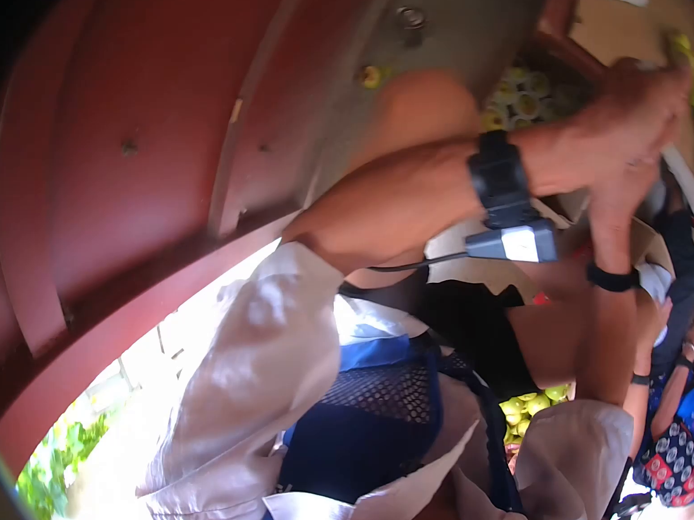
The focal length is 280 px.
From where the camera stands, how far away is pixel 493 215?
0.550 ft

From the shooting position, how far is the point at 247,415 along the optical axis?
5.75 inches

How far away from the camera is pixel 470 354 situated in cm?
53.4

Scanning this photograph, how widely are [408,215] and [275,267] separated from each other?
10.8 centimetres

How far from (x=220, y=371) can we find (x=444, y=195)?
18.8 cm

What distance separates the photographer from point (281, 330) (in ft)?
0.582

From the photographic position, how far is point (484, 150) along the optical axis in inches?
5.71

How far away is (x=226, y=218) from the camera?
38.4 centimetres

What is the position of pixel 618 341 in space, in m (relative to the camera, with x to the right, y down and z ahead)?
(0.289, 0.085, 0.176)

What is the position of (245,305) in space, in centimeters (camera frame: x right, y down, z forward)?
(-7.7, 3.3, 19.7)

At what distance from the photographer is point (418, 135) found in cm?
20.4

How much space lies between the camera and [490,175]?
0.145 metres

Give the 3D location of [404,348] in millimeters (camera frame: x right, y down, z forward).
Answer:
(59, 93, 274)

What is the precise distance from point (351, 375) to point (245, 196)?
1.048 feet

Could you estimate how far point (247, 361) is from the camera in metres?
0.161
